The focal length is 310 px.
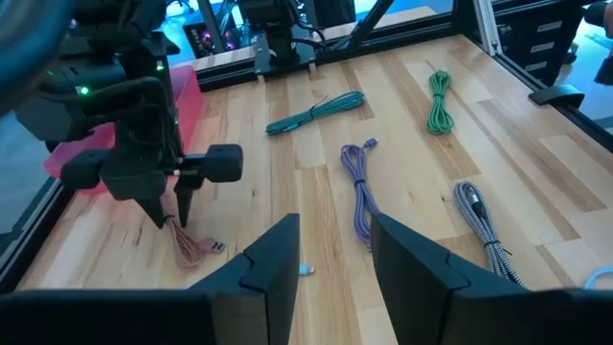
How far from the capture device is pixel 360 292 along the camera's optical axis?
0.294m

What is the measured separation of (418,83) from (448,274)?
1.684 ft

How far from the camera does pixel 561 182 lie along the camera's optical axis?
0.333 metres

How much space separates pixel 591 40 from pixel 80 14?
284.9 centimetres

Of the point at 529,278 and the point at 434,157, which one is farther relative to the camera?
the point at 434,157

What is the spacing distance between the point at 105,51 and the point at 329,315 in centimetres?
30.7

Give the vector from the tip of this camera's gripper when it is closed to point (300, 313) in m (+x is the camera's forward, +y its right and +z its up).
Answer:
(0.182, -0.018, -0.111)

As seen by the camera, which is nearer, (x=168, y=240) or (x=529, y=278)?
(x=529, y=278)

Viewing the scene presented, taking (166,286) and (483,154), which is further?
(483,154)

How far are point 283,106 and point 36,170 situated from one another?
2.553 m

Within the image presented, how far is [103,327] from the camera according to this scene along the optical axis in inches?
1.42

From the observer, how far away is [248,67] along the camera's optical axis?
67.5 centimetres

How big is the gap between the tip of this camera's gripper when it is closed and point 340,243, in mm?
234

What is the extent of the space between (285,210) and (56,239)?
332mm

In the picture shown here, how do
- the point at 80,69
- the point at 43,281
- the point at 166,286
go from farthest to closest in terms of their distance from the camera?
the point at 43,281 > the point at 166,286 > the point at 80,69

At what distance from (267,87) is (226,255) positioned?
0.373 m

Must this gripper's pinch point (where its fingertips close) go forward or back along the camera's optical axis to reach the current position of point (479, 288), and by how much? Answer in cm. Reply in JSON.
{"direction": "back", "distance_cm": 5.1}

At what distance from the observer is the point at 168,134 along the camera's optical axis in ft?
0.984

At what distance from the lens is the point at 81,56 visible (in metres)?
0.256

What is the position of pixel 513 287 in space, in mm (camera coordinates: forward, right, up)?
(60, 40, -22)

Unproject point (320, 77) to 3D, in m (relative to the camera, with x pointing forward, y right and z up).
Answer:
(0.603, 0.023, 0.191)

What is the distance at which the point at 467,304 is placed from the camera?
5.3cm

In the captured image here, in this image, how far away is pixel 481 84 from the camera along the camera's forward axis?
0.485 m

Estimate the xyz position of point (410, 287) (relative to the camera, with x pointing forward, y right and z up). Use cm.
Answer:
(7.5, 2.5, -2.7)

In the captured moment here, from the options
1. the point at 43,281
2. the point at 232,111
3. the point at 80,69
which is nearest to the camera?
the point at 80,69

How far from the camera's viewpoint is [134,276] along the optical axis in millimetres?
359

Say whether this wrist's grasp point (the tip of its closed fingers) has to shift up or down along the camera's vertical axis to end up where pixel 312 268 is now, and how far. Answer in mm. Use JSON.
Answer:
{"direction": "down", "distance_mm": 77}
